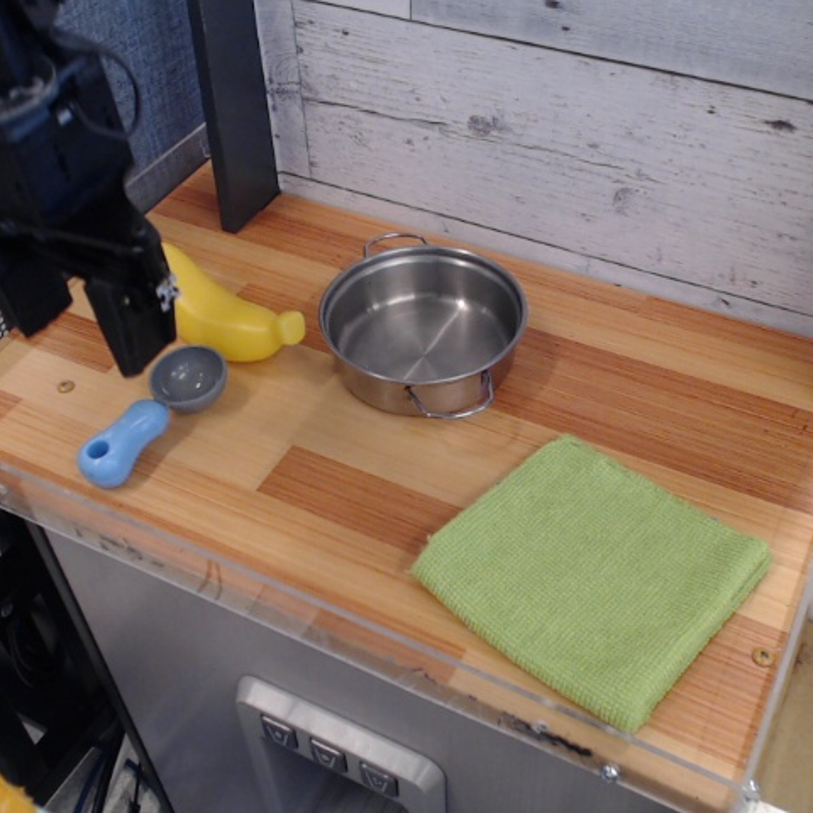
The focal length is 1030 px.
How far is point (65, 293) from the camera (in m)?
0.422
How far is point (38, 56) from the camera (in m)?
0.333
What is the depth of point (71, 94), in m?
0.340
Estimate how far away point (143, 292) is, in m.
0.357
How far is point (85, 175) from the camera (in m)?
0.356
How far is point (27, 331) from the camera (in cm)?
41.1
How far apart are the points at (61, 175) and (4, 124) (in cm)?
3.1
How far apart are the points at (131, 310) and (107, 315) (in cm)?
0.9
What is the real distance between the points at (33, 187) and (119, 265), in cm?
3.7
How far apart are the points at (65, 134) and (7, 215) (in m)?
0.036
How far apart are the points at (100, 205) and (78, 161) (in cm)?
1.6
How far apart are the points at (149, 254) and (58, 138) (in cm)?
4.8
